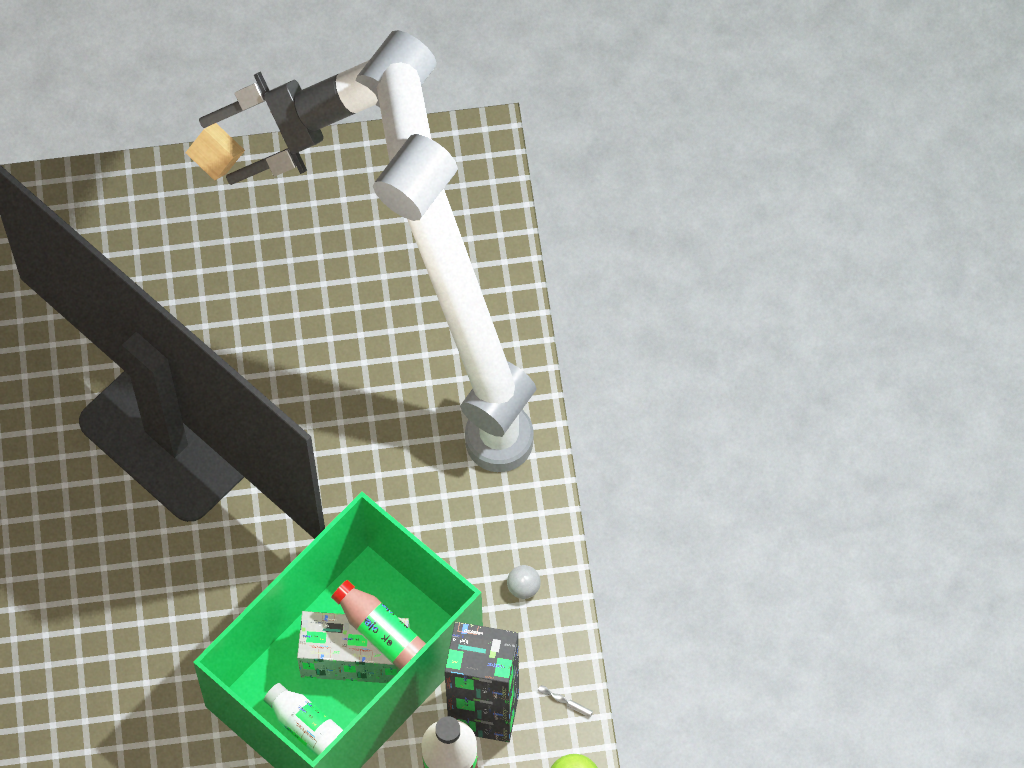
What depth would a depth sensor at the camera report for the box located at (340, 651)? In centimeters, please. 422 centimetres
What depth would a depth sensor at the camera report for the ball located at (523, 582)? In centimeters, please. 430 centimetres
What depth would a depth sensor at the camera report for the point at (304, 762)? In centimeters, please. 408 centimetres
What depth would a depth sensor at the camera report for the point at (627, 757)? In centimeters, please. 522 centimetres
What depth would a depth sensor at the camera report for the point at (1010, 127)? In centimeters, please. 566 centimetres
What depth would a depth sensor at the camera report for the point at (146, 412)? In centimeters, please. 433 centimetres
